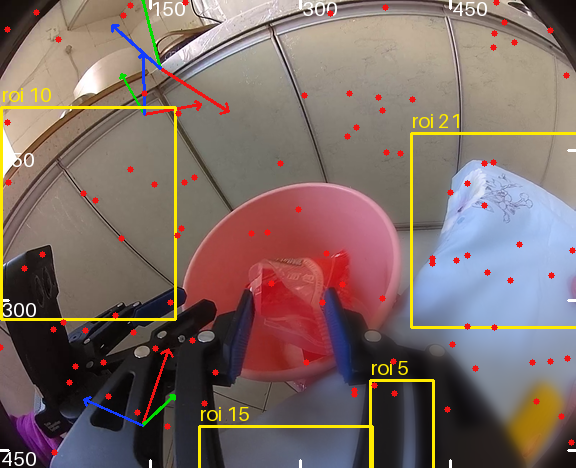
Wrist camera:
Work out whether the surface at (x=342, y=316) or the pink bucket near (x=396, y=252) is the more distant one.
The pink bucket near (x=396, y=252).
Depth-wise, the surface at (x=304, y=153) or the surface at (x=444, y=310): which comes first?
The surface at (x=444, y=310).
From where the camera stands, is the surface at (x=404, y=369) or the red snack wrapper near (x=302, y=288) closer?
The surface at (x=404, y=369).
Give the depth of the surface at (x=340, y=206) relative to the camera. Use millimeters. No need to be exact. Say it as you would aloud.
Two hundred fifty millimetres.
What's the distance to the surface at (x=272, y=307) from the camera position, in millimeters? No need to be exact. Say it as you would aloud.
One hundred forty-one millimetres.
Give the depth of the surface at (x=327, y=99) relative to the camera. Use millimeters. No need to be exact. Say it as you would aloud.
Four hundred forty millimetres.
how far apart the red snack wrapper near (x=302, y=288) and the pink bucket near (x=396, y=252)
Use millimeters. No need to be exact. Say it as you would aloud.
Eighty-two millimetres.
